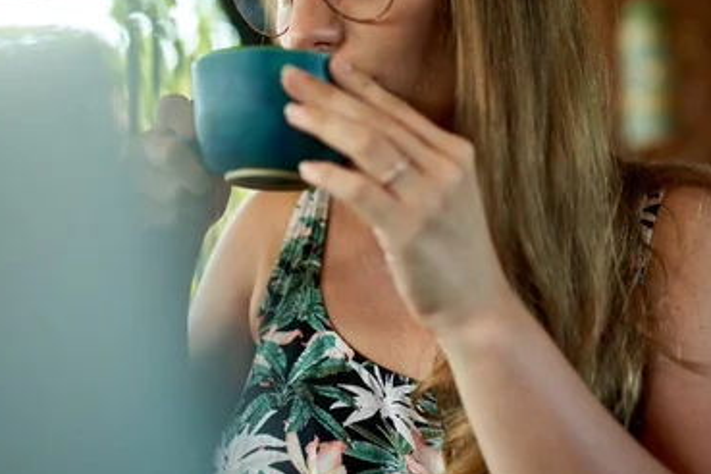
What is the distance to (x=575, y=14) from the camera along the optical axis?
1.14 m

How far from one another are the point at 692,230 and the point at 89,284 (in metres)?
0.61

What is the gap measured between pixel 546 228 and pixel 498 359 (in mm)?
277

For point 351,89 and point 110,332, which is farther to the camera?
point 351,89

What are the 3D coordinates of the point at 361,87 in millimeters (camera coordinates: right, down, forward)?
(4, -103, 778)

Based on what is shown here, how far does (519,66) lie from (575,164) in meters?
0.11

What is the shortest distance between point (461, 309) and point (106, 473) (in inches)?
10.0

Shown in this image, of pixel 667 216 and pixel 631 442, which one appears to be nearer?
pixel 631 442

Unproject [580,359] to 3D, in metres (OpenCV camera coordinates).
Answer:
(0.19, 0.10, 0.98)

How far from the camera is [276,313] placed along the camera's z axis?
120 centimetres

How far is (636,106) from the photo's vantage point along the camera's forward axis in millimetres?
6169

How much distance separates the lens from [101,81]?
62cm

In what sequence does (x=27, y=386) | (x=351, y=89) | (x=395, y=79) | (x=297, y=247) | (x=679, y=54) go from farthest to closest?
(x=679, y=54) > (x=297, y=247) > (x=395, y=79) > (x=351, y=89) > (x=27, y=386)

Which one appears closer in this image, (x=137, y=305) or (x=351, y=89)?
(x=137, y=305)

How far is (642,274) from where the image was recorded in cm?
104

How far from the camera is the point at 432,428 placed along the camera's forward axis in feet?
3.47

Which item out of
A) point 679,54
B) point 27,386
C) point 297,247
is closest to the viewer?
point 27,386

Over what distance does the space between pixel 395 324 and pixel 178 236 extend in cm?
26

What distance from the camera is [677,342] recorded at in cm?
98

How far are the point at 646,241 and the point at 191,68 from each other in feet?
1.50

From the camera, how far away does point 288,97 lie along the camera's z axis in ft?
2.64

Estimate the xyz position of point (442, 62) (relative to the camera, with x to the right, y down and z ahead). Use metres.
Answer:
(0.08, -0.16, 1.06)

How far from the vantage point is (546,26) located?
108cm
